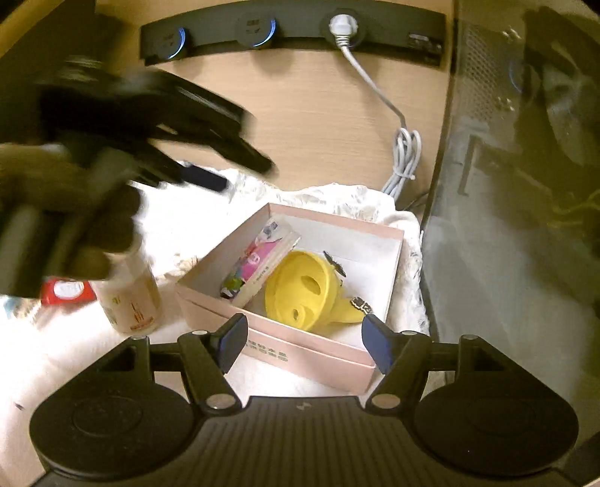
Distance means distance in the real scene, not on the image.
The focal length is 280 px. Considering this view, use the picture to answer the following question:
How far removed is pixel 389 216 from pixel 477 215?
144 mm

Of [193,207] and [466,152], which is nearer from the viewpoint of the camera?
[466,152]

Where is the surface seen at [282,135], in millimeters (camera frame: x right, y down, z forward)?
(-38, -185, 430)

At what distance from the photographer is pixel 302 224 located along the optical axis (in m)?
0.418

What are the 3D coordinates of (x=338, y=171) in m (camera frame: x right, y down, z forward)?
(0.053, -0.128, 0.445)

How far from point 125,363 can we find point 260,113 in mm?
430

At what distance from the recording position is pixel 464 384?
5.6 centimetres

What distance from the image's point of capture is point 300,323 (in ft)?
0.909

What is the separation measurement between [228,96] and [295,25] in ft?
0.534

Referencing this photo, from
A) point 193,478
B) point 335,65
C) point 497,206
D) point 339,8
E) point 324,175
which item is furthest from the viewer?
point 324,175

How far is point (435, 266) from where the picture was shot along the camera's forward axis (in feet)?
1.054

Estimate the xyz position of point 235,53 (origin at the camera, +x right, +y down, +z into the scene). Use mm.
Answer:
(-113, -312, 358)

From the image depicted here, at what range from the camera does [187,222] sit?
459mm

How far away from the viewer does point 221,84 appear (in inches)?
15.52

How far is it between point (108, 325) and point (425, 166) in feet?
1.677

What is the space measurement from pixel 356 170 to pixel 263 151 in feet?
0.516

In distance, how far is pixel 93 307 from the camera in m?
0.313

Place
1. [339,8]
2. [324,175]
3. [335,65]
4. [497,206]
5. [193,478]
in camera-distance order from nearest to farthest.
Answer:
[193,478] → [497,206] → [339,8] → [335,65] → [324,175]

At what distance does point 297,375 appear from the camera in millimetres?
268

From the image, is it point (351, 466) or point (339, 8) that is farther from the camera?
point (339, 8)

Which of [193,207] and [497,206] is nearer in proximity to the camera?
[497,206]

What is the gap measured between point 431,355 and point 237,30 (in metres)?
0.450

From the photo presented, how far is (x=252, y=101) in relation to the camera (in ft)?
1.328
